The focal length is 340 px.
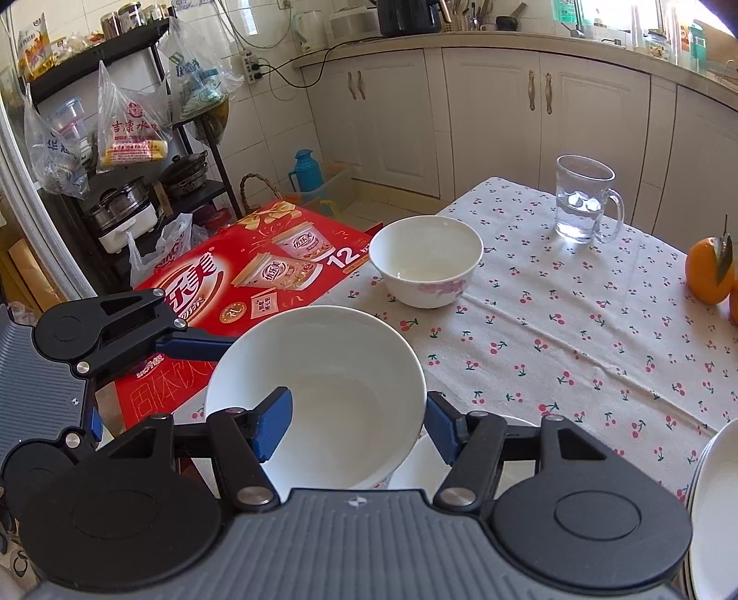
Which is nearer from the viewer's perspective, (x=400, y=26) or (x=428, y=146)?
(x=400, y=26)

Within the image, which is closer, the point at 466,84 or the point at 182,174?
the point at 466,84

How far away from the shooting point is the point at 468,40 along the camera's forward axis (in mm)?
824

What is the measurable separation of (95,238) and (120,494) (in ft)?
4.258

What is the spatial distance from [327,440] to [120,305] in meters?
0.136

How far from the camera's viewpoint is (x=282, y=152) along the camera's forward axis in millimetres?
1618

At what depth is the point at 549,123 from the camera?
2.846 ft

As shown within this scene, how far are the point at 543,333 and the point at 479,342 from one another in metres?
0.064

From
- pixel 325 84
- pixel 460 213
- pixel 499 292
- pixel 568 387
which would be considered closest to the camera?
pixel 568 387

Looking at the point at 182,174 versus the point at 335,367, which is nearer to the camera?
the point at 335,367

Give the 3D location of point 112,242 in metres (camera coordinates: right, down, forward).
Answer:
(-0.822, -0.253, 0.922)

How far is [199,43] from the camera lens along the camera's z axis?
0.779m

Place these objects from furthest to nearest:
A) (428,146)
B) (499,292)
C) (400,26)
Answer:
(428,146) → (400,26) → (499,292)

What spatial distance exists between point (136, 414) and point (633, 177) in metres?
1.319

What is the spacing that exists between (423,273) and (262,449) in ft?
0.993

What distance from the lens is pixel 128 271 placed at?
1067 mm

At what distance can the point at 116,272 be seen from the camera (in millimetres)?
1033

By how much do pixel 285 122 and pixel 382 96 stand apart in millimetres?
553

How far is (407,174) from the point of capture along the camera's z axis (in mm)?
1487

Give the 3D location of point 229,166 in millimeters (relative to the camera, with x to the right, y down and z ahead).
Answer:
(-617, -728, 1471)

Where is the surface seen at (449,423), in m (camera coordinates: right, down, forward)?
(0.031, 0.035, 0.109)

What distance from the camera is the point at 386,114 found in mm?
1327

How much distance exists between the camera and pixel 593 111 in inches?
28.36
